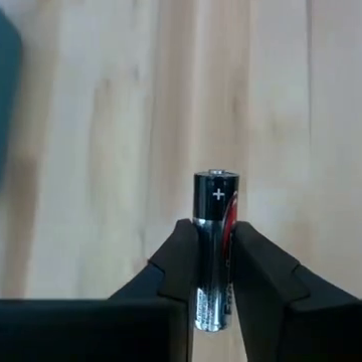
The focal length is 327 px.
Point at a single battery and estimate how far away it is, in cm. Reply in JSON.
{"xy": [217, 246], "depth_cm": 9.3}
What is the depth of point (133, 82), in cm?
27.1
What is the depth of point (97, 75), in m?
0.28
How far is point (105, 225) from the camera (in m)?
0.25
